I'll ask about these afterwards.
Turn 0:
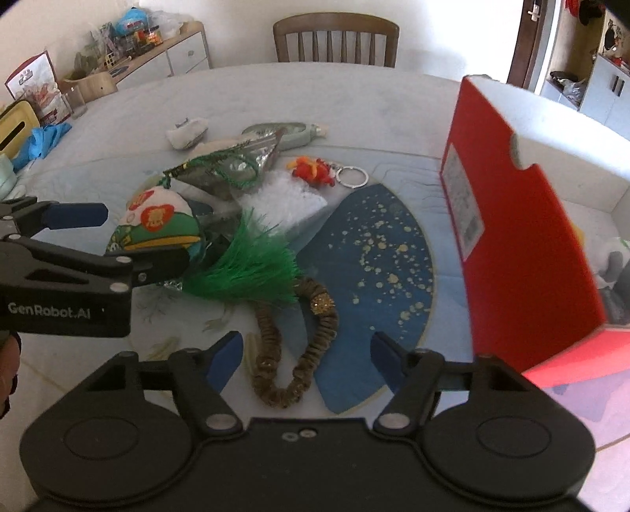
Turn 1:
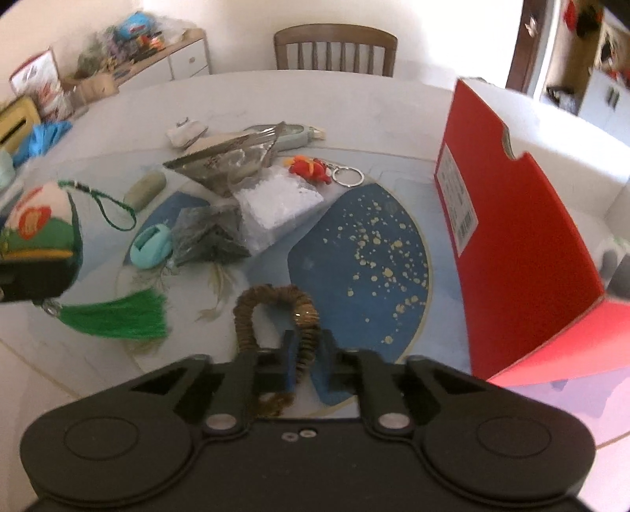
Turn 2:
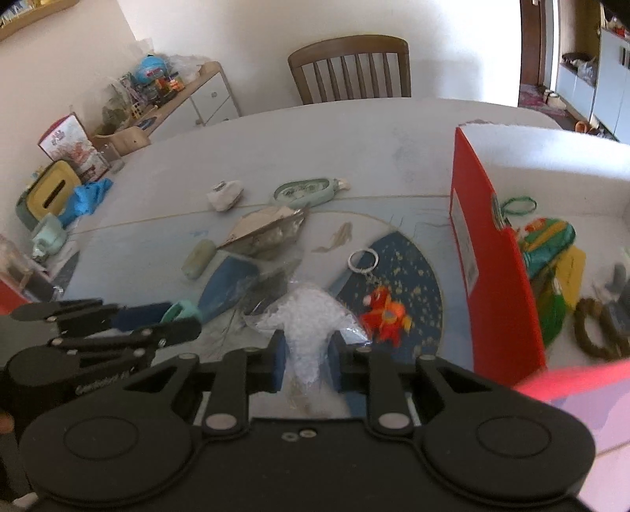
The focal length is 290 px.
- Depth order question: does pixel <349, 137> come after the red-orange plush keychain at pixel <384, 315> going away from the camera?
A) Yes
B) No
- A
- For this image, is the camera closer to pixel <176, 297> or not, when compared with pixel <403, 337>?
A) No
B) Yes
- A
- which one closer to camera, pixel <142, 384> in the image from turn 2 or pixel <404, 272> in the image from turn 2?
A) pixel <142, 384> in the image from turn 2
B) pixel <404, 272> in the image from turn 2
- A
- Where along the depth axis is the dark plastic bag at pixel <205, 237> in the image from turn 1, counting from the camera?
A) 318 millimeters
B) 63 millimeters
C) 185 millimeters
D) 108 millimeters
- C
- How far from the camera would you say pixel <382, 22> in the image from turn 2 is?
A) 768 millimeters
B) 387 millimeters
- A
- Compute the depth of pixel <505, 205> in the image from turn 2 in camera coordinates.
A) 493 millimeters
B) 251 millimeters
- B
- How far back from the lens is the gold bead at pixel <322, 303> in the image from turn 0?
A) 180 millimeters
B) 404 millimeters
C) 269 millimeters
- A
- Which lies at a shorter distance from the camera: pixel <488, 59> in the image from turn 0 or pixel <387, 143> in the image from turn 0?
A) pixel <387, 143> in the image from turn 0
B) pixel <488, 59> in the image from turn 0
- A
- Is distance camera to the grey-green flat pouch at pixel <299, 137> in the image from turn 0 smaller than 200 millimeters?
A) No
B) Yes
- A
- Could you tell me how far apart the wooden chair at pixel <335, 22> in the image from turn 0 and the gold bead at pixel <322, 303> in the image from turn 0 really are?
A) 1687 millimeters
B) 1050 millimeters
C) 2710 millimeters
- B
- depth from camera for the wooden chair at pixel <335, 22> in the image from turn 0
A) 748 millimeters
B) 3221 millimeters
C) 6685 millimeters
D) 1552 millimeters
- A
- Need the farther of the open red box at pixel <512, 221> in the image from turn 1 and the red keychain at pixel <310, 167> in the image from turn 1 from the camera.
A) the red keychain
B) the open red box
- A
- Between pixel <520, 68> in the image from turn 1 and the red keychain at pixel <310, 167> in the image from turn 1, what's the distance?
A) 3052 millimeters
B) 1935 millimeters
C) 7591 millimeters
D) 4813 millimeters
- A
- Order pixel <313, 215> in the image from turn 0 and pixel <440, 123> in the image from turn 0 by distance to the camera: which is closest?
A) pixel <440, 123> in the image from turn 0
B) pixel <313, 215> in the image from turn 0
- B
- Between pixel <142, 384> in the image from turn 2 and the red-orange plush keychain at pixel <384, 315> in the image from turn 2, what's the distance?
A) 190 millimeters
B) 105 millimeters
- A
